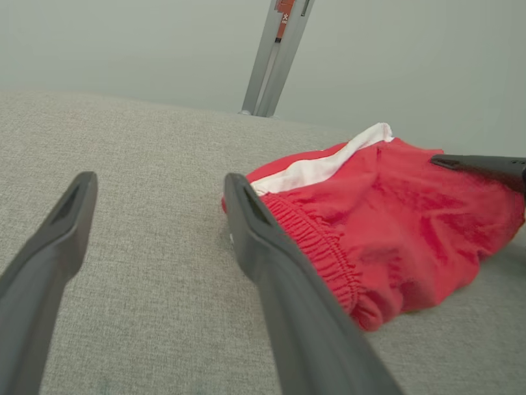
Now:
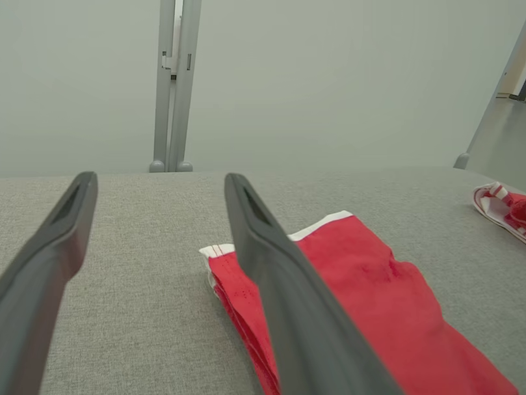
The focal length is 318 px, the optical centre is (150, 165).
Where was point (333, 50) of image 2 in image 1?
[477, 17]
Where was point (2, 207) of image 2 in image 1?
[114, 119]
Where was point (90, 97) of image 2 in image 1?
[191, 33]
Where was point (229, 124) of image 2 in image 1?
[333, 84]
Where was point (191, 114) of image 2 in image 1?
[293, 66]
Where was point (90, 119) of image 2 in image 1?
[186, 57]
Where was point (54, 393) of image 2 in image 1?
[174, 273]
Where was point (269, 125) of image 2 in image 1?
[377, 92]
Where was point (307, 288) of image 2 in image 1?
on the gripper
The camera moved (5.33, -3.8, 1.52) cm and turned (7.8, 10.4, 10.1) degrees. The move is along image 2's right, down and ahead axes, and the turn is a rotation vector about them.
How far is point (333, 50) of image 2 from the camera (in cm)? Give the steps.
Match in image 1: (477, 17)
Lens distortion: too large to triangulate
Depth by eye ≈ 74.5 cm
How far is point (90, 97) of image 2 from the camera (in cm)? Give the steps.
Match in image 1: (191, 33)
Lens distortion: small
Corrected for the turn = (191, 33) rotated by (-7.8, -10.4, -10.1) degrees = (114, 81)
Shift in x = 114 - 90 = 24 px
Pixels from centre = 114 - 150 = -36 px
Depth = (focal length * move right - pixels from centre * move ahead) / shift = (318 * 5.33 - (-36) * 1.52) / 24 = (1694.94 - (-54.72)) / 24 = 1749.66 / 24 = 72.9 cm
